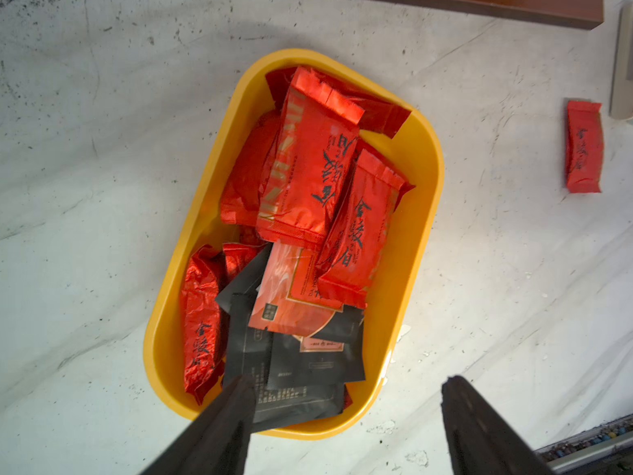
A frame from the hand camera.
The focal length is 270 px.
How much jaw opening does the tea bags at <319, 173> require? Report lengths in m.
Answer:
approximately 0.053 meters
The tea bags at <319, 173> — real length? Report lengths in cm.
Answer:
approximately 10.5 centimeters
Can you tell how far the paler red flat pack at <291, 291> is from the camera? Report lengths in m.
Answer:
approximately 0.189 meters
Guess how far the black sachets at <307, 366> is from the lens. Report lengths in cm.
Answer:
approximately 19.6 centimeters
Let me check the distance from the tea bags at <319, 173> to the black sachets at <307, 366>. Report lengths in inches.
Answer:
approximately 5.0 inches
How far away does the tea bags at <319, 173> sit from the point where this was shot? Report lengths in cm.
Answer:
approximately 18.7 centimeters
